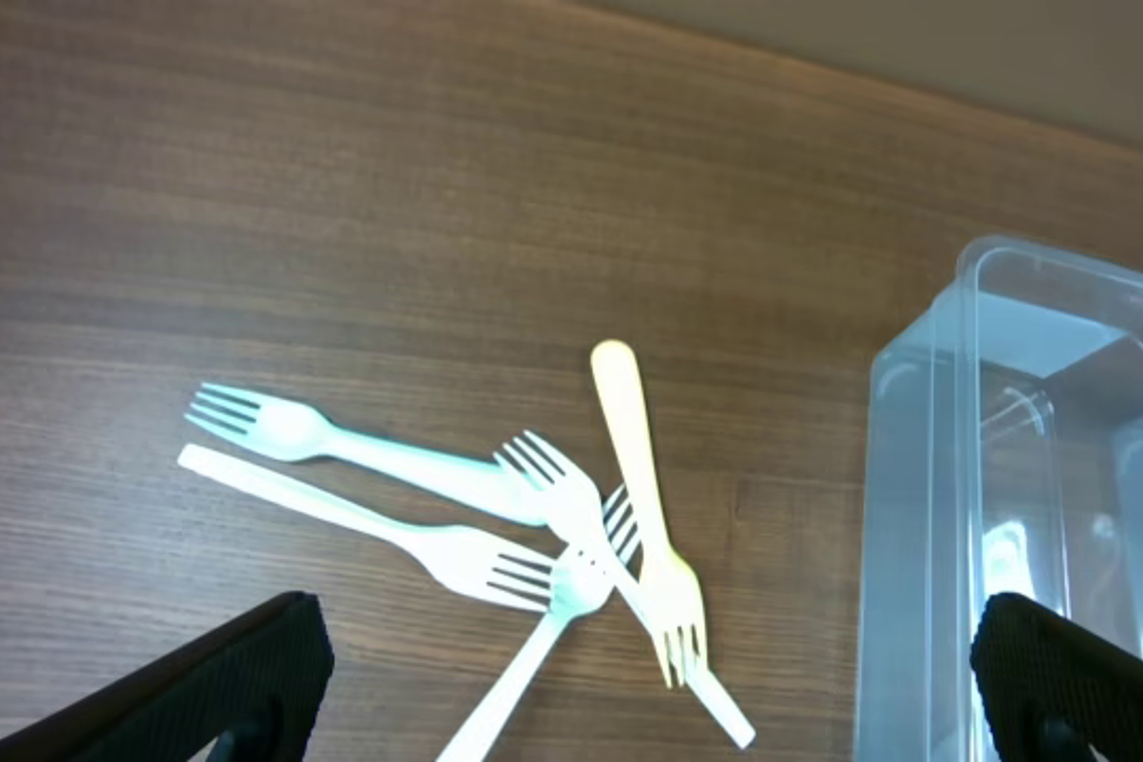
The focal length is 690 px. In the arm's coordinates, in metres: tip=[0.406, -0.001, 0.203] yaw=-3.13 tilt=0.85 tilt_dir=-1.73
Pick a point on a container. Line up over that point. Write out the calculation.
Container: pixel (1067, 487)
Where the gripper would land: (553, 644)
Gap right in the picture ≈ 0.272 m
Gap up in the picture ≈ 0.083 m
Picture right, in the arm's axes = (cos(yaw), sin(yaw)) = (cos(-3.13), sin(-3.13)) = (-1.000, -0.012)
Picture up, in the arm's axes = (-sin(yaw), cos(yaw)) = (0.012, -1.000)
Move = gap right * picture right + gap up * picture up = 0.272 * (-1.000, -0.012) + 0.083 * (0.012, -1.000) = (-0.271, -0.086) m
Goal = tip + move = (0.406, -0.001) + (-0.271, -0.086) = (0.135, -0.087) m
Length of the move = sqrt((-0.271)^2 + (-0.086)^2) = 0.284 m
Already lined up (within 0.02 m)? 0.284 >= 0.02, so no
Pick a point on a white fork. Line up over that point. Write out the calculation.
White fork: pixel (479, 564)
Where the gripper would land: (553, 644)
Gap right in the picture ≈ -0.034 m
Gap up in the picture ≈ 0.032 m
Picture right, in the arm's axes = (cos(yaw), sin(yaw)) = (cos(-3.13), sin(-3.13)) = (-1.000, -0.012)
Picture up, in the arm's axes = (-sin(yaw), cos(yaw)) = (0.012, -1.000)
Move = gap right * picture right + gap up * picture up = -0.034 * (-1.000, -0.012) + 0.032 * (0.012, -1.000) = (0.034, -0.032) m
Goal = tip + move = (0.406, -0.001) + (0.034, -0.032) = (0.440, -0.033) m
Length of the move = sqrt(0.034^2 + (-0.032)^2) = 0.047 m
Already lined up (within 0.02 m)? 0.047 >= 0.02, so no
